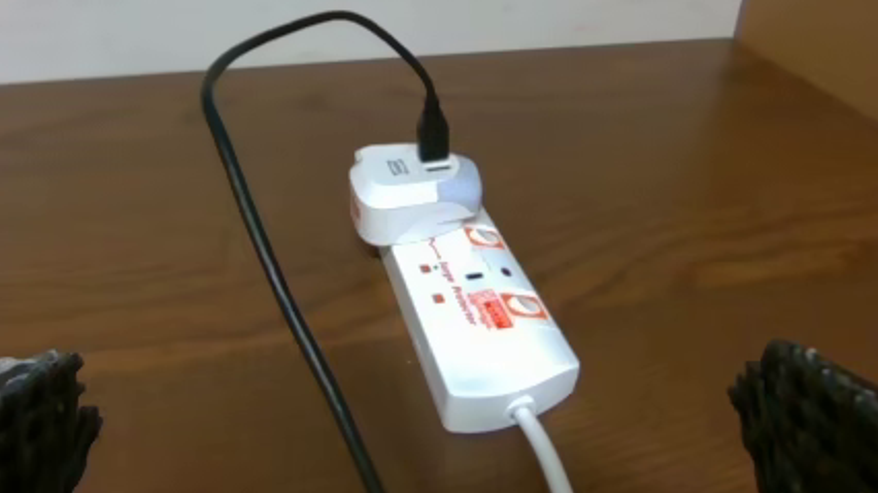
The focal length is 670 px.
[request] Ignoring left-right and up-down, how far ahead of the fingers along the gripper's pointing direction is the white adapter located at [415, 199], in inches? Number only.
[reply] 9.4
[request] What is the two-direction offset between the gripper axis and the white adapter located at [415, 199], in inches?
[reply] right: 0.3 / down: 3.5
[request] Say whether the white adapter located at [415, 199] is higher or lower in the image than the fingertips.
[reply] higher
